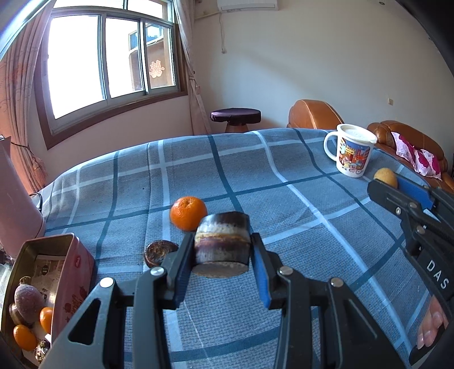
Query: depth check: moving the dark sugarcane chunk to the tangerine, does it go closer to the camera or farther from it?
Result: farther
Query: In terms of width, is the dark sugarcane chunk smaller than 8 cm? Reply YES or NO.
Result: YES
